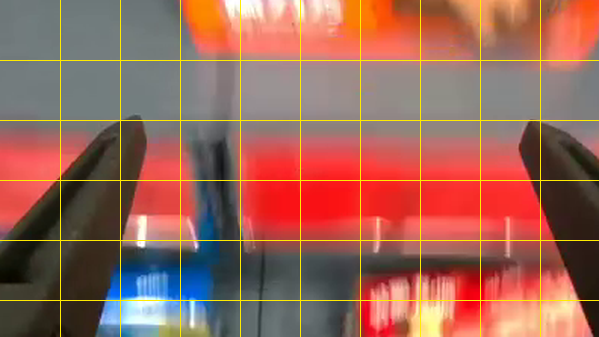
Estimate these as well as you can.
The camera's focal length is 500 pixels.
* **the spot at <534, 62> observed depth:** 21.0cm
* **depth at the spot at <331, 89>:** 19.7cm
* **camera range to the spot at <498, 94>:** 19.9cm
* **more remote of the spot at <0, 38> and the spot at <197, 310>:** the spot at <197, 310>
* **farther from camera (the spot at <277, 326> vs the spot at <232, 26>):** the spot at <277, 326>
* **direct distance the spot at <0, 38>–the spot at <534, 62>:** 23.1cm
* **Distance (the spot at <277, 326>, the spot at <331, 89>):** 41.2cm
